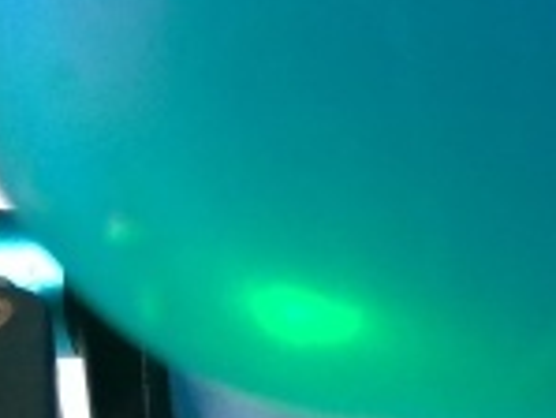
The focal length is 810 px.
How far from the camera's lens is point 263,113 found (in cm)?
5.1

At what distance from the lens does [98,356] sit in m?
0.09

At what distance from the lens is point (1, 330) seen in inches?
2.89

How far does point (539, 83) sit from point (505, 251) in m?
0.01

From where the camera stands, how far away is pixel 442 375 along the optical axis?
58mm

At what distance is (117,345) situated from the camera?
8.5 cm

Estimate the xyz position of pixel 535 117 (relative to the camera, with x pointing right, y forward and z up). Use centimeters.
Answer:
(1.5, 4.7, 0.5)

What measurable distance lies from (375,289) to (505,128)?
14mm

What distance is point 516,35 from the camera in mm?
45

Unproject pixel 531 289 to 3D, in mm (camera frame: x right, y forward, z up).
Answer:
(17, 54, -5)

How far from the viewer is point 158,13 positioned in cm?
5.0

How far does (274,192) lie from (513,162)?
15mm

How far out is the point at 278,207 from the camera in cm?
5.4

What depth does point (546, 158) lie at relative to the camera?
4.9cm

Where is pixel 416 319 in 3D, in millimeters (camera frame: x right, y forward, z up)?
(9, 56, -7)

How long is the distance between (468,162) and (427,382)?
0.02m
